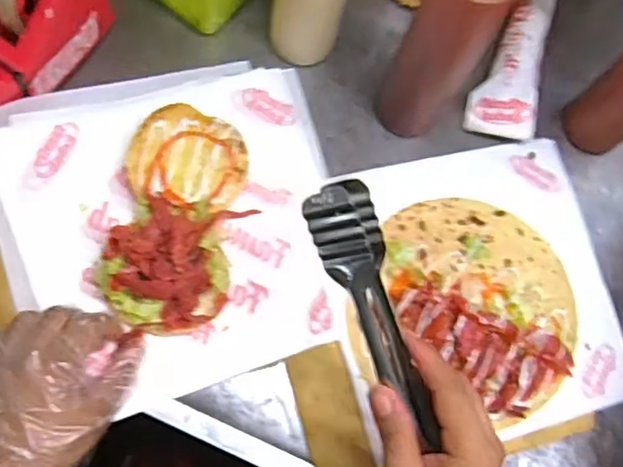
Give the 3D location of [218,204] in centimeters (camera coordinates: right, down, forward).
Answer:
(-7.9, -2.0, 51.2)

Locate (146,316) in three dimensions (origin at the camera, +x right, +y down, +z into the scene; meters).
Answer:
(-0.133, 0.068, 0.475)

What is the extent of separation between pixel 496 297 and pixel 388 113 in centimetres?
18.8

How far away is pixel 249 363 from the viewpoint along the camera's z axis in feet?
1.63

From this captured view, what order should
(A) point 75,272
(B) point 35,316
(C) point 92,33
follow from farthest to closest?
(C) point 92,33 > (A) point 75,272 > (B) point 35,316

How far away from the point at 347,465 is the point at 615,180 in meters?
0.38

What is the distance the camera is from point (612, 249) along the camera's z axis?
0.58m

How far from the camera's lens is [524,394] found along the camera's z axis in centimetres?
50.9

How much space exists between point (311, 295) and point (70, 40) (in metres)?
0.29

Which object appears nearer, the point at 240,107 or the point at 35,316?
the point at 35,316

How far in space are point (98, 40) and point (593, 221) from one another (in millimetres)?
476

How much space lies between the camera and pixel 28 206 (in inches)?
19.94

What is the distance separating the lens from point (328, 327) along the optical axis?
1.660 feet

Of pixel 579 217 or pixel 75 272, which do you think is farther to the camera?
pixel 579 217

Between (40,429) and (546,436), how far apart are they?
40.8cm

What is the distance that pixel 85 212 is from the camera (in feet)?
1.68

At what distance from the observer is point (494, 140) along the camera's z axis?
591 millimetres

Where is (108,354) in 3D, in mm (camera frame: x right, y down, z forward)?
(-166, 100, 477)

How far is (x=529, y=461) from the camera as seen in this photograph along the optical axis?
1.664 feet

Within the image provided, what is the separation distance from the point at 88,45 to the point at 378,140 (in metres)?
0.27

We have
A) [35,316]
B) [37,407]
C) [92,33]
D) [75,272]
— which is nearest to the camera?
[37,407]

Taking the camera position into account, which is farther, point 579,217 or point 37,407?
point 579,217

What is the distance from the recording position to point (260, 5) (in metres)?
0.60
